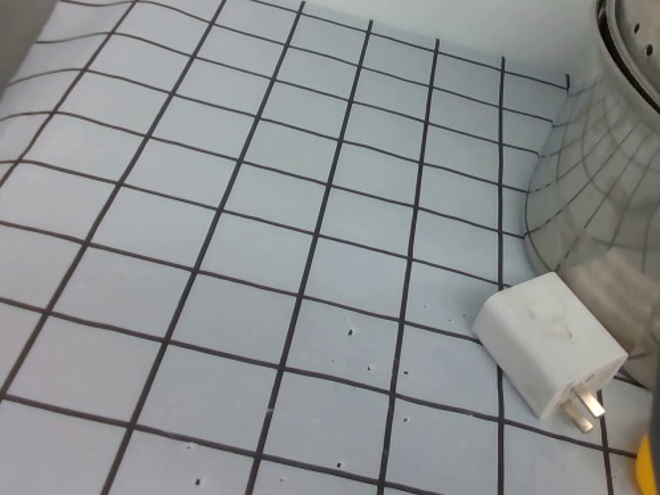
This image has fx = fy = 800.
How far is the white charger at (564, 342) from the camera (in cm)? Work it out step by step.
True size ~ 5.6 cm
Edges: (514, 386), (594, 316)
Size in pixels = sqrt((594 - 514)**2 + (386 - 316)**2) = 106 px
Distance from the camera = focal length * true size / size in pixels = 800 * 5.6 / 106 = 42.3 cm
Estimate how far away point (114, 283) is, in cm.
40.0
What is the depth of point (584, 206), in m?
0.433
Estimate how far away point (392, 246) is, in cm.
47.1
